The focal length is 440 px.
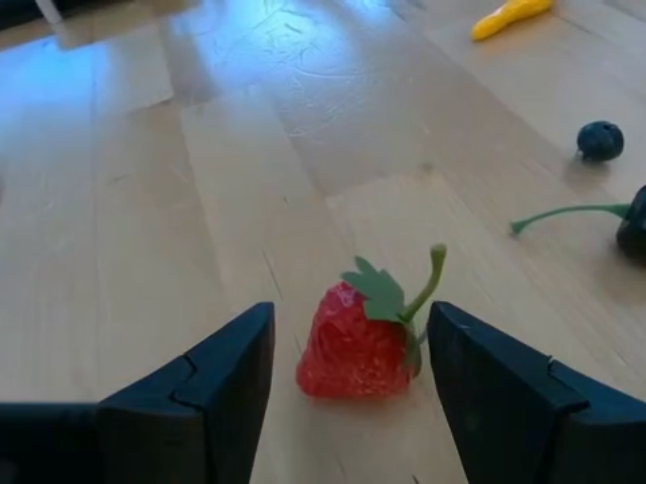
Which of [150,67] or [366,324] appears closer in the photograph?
[366,324]

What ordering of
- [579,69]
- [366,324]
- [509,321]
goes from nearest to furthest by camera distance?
[366,324] < [509,321] < [579,69]

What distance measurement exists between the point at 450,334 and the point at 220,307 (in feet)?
0.286

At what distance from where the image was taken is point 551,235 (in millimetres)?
151

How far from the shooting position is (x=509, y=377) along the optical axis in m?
0.069

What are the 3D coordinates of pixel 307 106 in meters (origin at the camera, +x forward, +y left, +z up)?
(0.221, 0.008, 0.068)

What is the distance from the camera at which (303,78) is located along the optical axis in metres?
0.238

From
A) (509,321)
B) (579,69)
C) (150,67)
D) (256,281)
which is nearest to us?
(509,321)

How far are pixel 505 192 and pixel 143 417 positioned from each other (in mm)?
157

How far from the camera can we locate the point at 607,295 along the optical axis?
0.135 m

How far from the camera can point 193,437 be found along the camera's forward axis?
5.2 centimetres

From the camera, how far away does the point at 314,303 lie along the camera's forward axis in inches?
5.80

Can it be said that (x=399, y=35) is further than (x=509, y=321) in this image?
Yes

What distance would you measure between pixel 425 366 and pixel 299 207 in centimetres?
8.0

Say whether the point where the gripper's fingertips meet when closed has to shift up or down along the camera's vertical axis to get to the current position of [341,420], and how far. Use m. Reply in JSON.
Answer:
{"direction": "down", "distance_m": 0.030}

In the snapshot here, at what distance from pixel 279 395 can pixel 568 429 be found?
0.088 m

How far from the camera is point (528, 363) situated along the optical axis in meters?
0.072

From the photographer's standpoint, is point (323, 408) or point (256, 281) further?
point (256, 281)

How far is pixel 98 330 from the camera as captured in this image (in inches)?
5.99

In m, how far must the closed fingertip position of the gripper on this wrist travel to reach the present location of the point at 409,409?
0.033

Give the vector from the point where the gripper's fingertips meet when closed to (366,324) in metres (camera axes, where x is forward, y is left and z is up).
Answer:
(0.004, -0.003, -0.001)

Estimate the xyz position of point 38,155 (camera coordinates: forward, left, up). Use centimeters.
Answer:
(22.9, 15.2, 4.6)

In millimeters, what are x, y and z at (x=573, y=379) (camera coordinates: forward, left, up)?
(67, -39, -21)

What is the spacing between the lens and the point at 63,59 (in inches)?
11.78

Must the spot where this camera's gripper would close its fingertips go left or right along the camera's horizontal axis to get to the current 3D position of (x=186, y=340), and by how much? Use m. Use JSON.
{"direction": "left", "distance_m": 0.054}

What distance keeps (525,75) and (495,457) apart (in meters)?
0.192

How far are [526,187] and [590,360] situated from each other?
70 millimetres
